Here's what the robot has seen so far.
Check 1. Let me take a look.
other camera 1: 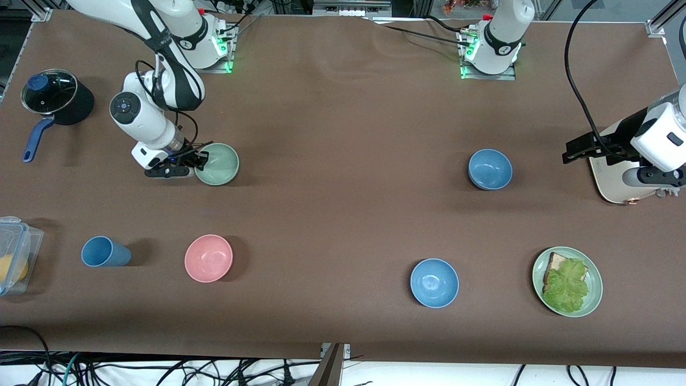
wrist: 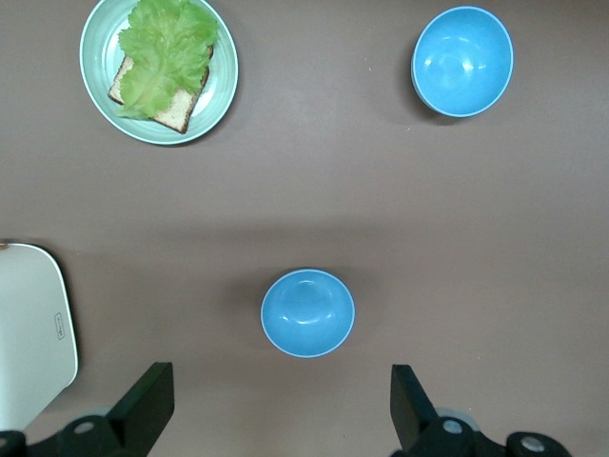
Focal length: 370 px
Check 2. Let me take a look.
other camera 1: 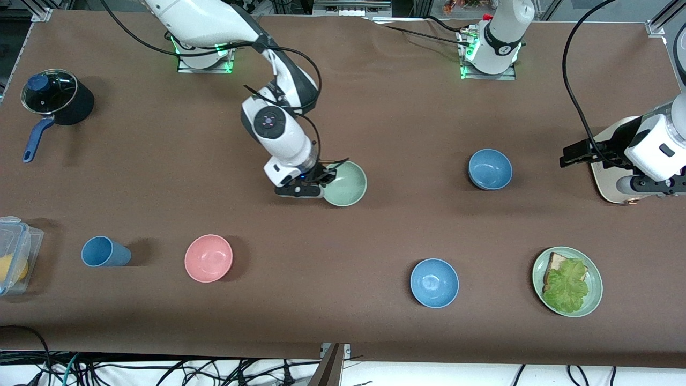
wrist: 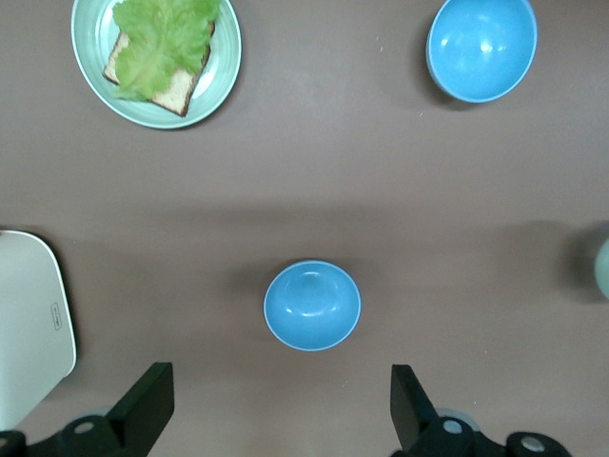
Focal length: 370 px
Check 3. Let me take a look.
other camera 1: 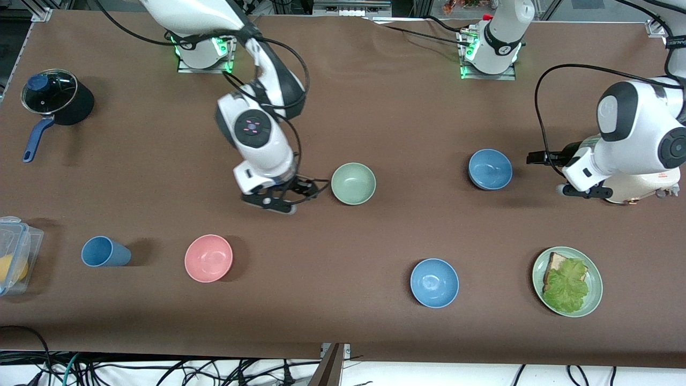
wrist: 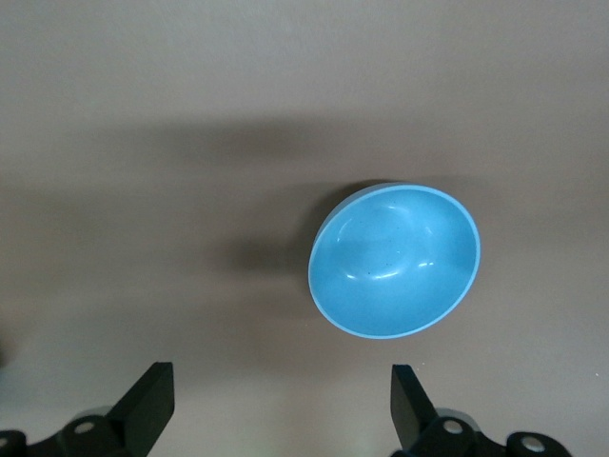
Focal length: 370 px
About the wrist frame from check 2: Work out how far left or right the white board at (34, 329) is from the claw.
13.1 inches to the left
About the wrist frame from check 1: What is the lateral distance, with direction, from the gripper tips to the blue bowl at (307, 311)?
0.4 inches to the right
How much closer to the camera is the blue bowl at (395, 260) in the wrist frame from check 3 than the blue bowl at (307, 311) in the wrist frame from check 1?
9.7 inches
